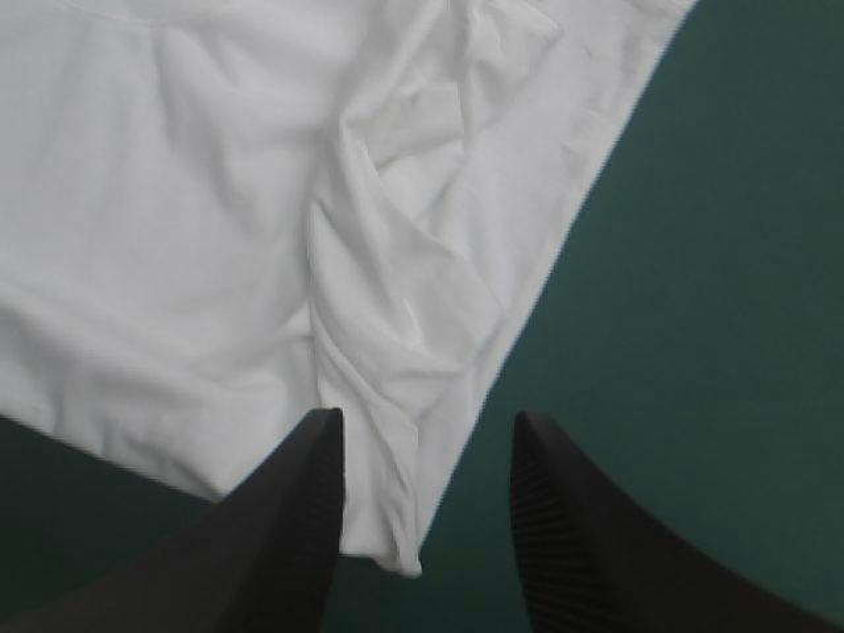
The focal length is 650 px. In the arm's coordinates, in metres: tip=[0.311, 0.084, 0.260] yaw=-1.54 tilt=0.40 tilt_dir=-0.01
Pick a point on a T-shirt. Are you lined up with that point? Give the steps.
T-shirt: at (199, 198)
Where the gripper would land: (414, 372)
Error right in the picture ≈ -0.099 m
Error up in the picture ≈ 0.076 m
Picture right, in the arm's axes = (cos(yaw), sin(yaw)) = (cos(-1.54), sin(-1.54)) = (0.031, -1.000)
Picture up, in the arm's axes = (-sin(yaw), cos(yaw)) = (1.000, 0.031)
Move = error right · picture right + error up · picture up = -0.099 · (0.031, -1.000) + 0.076 · (1.000, 0.031) = (0.073, 0.101) m
Goal = tip + move = (0.311, 0.084) + (0.073, 0.101) = (0.384, 0.185) m
Distance to move = √(0.073² + 0.101²) = 0.125 m
Lined up (within 0.02 m)? 0.125 ≥ 0.02, so no
